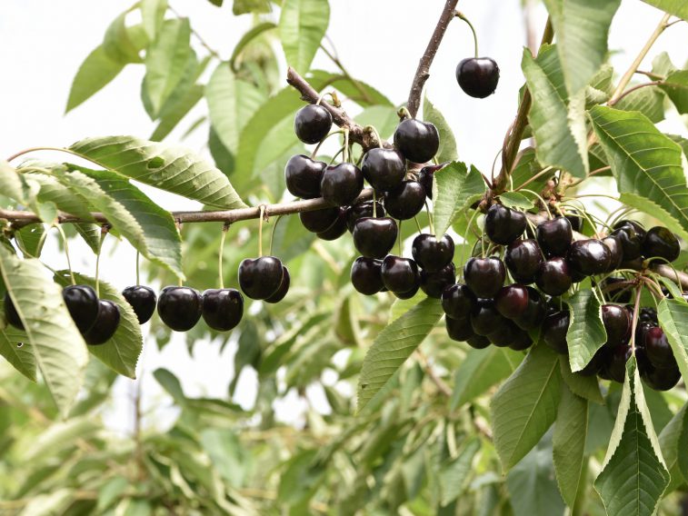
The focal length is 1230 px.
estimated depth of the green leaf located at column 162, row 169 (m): 0.691
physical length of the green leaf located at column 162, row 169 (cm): 10.3
